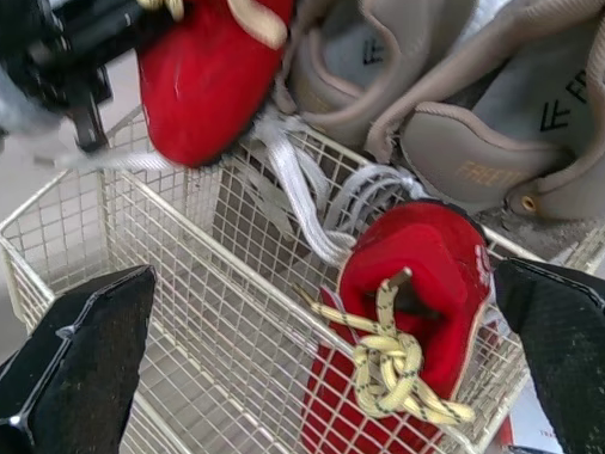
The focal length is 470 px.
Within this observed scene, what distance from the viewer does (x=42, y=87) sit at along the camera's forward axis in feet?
0.652

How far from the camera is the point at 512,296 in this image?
0.317 feet

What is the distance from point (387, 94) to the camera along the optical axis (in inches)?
8.36

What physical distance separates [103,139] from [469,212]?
6.90 inches

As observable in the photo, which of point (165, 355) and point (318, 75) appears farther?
point (165, 355)

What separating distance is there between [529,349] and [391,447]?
154 millimetres

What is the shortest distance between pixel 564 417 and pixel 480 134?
13.5cm

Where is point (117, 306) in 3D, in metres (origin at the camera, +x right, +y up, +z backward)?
(-0.032, -0.014, -0.079)

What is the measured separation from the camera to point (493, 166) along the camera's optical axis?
7.77 inches

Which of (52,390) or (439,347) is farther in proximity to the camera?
(439,347)

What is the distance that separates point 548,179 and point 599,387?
141 mm

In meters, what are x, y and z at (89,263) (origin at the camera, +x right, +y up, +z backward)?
(-0.173, -0.030, -0.365)

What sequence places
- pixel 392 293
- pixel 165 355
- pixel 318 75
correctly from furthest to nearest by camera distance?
pixel 165 355
pixel 318 75
pixel 392 293

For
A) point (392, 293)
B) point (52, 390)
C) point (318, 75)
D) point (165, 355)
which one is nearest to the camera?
point (52, 390)

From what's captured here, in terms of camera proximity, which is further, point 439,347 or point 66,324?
point 439,347

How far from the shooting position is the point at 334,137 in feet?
0.783

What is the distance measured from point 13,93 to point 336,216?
0.514 ft

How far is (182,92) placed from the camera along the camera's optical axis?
0.205 metres

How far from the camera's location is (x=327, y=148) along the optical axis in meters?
0.243

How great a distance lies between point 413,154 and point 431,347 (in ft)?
0.273

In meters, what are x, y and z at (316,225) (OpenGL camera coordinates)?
(0.006, 0.001, -0.218)

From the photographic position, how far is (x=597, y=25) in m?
0.163

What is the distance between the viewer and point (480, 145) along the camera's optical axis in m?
0.193
